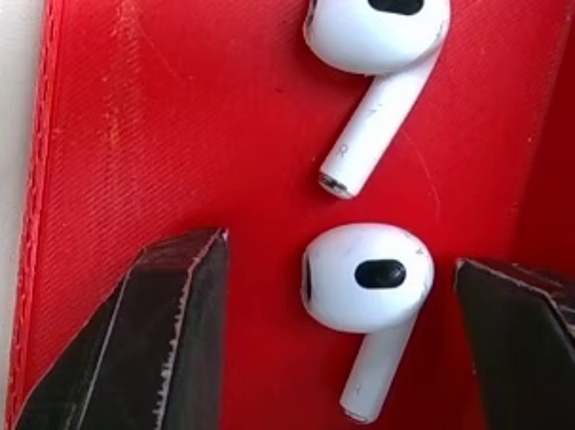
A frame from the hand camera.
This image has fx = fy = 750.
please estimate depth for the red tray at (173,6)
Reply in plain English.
Judging by eye, the red tray at (173,6) is 3.7 in from the camera.
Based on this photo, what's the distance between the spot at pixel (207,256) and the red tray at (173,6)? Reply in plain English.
A straight line from the spot at pixel (207,256) to the red tray at (173,6) would be 1.2 in long.
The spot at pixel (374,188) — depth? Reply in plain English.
From the lens, the spot at pixel (374,188) is about 4.1 in away.
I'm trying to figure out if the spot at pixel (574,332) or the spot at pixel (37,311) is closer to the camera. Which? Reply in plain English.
Checking the spot at pixel (574,332) against the spot at pixel (37,311), the one with less depth is the spot at pixel (574,332).
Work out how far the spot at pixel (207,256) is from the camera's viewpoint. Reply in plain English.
The spot at pixel (207,256) appears at a camera distance of 3.7 in.
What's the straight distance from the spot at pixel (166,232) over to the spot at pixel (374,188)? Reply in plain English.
A straight line from the spot at pixel (166,232) to the spot at pixel (374,188) would be 1.2 in long.
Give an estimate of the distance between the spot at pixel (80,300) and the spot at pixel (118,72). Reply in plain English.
Measured in 3D, the distance from the spot at pixel (80,300) to the spot at pixel (118,72) is 1.2 in.
